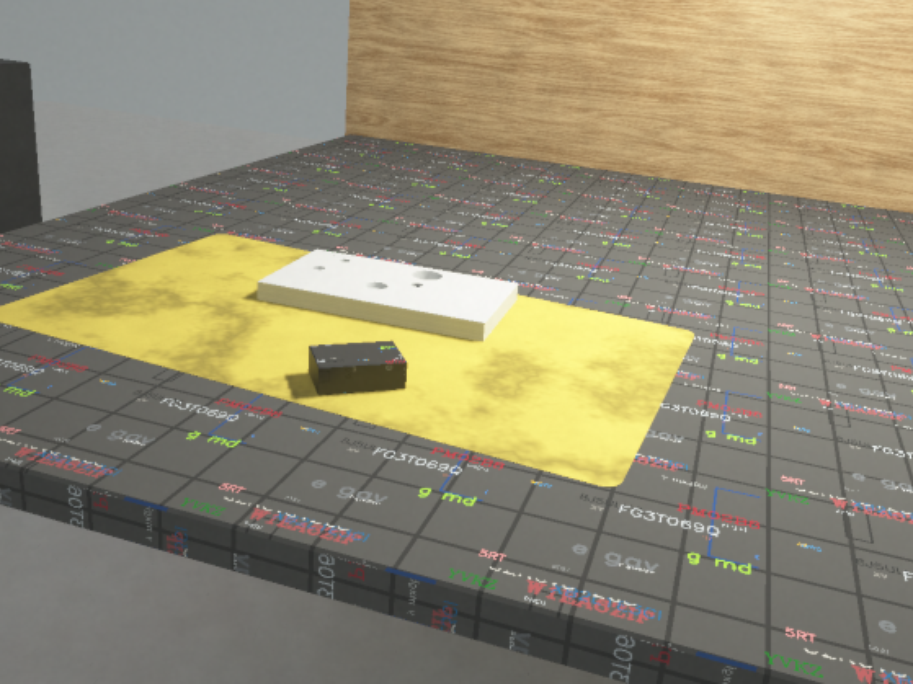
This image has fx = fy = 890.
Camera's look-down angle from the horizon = 22°
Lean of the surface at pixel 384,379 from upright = 0°
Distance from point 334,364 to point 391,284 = 7.8 in
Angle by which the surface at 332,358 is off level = 1°
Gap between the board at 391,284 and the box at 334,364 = 3.2 in
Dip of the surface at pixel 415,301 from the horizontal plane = 1°
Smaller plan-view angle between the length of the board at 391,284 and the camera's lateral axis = 18°
